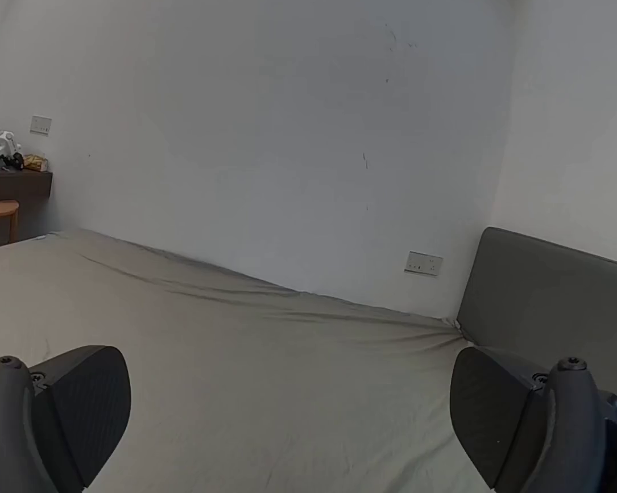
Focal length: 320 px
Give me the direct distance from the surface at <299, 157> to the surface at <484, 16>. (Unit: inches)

49.7 inches

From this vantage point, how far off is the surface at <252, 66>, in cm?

129.8 centimetres

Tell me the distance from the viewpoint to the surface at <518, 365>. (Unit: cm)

7.4 centimetres

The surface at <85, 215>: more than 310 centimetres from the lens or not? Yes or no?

no

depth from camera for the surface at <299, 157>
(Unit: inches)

54.6 inches

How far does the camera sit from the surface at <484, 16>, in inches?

48.3 inches

